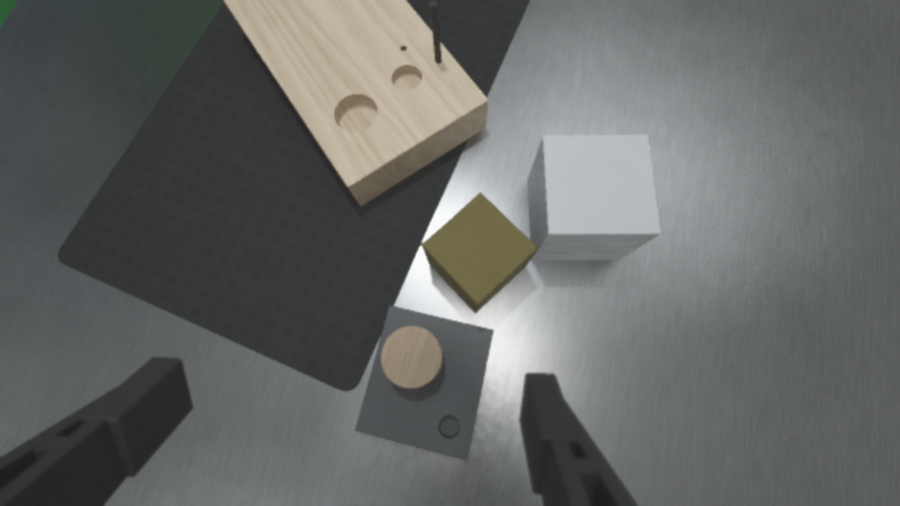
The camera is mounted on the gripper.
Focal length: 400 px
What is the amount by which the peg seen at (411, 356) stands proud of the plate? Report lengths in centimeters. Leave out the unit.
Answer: 2
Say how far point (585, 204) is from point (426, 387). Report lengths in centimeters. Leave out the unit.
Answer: 14
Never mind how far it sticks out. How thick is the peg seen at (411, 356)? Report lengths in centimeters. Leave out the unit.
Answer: 4
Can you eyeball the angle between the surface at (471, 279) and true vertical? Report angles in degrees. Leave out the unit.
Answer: 90
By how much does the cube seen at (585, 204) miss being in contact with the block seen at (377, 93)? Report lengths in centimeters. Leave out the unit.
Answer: 5
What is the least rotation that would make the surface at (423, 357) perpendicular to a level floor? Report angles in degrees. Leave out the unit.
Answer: 90
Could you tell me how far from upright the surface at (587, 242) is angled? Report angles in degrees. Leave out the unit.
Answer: 0
